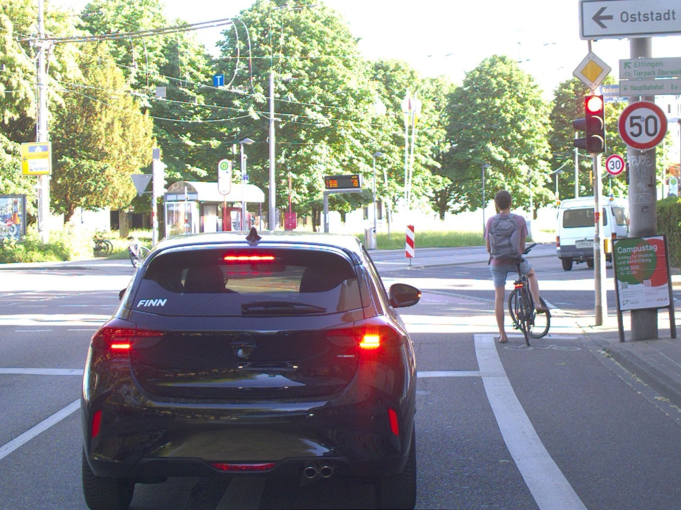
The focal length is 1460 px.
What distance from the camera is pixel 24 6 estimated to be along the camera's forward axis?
2499 inches

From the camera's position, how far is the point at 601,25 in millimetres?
17442

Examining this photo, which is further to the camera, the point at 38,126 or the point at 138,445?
the point at 38,126

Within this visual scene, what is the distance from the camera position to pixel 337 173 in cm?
7685

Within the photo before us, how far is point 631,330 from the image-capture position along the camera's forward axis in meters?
20.1

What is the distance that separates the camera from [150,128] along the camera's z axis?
209ft

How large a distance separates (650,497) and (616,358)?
8.29 metres

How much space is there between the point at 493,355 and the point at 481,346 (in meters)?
1.21

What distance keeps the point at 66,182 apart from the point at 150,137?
440 cm

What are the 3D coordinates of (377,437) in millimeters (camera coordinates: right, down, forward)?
(180, 875, 7023)

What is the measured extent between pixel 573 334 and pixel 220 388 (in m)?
13.4

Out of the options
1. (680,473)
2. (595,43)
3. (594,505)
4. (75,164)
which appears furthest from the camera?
(75,164)

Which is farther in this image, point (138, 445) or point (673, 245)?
point (673, 245)

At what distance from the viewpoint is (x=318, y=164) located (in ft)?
252

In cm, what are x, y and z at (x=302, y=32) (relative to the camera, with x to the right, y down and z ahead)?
(-193, -1131, 7448)

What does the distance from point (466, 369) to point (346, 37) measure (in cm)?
6183

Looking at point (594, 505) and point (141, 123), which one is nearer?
point (594, 505)

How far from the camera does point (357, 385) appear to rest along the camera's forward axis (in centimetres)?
704

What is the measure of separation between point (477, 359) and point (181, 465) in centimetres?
934

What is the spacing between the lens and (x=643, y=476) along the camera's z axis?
8646mm

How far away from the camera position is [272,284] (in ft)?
23.9

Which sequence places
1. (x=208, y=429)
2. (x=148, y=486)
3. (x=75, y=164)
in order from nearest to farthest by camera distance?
(x=208, y=429) → (x=148, y=486) → (x=75, y=164)

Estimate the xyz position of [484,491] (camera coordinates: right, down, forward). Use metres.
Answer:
(0.82, 1.33, 8.30)
